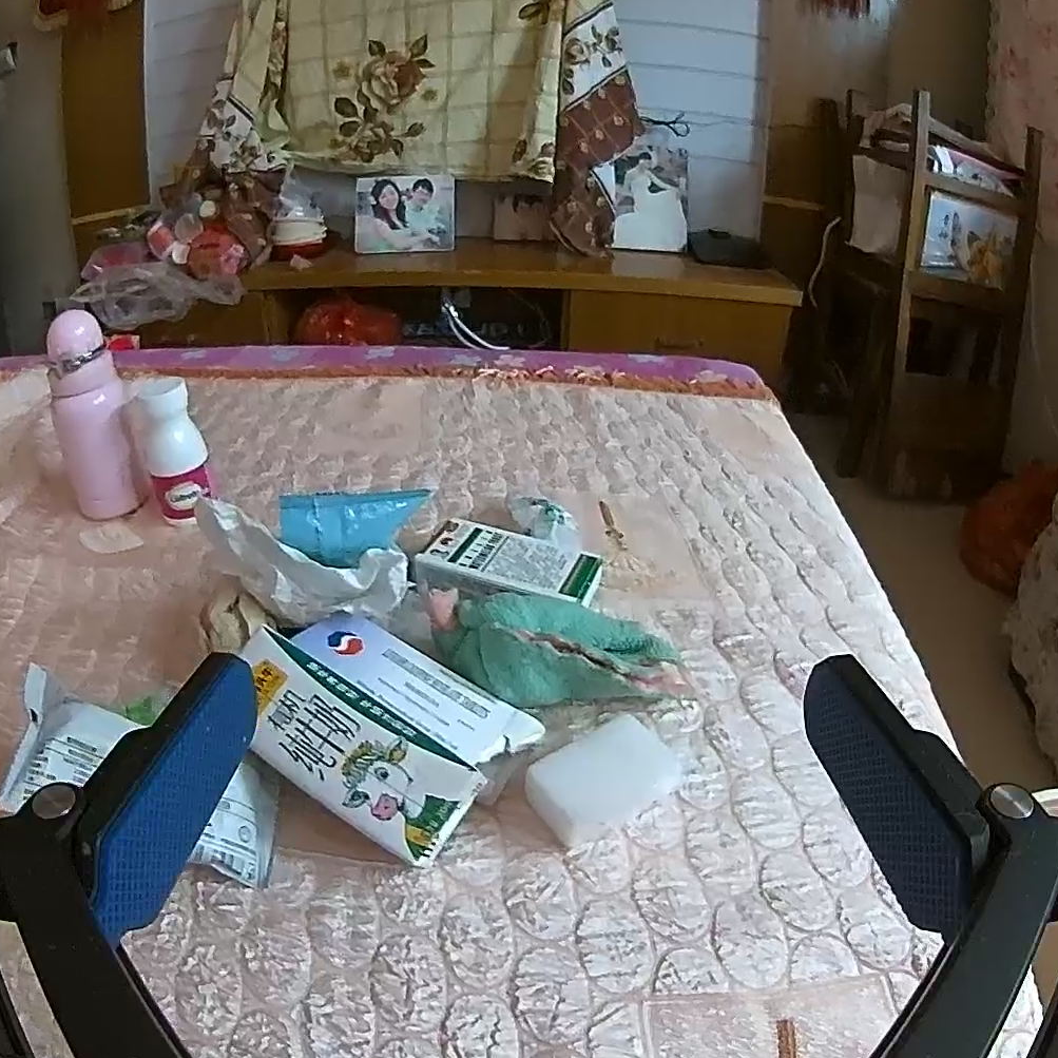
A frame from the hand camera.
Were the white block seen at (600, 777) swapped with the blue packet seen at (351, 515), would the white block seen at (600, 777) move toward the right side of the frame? no
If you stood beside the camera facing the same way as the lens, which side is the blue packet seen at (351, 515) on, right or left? left
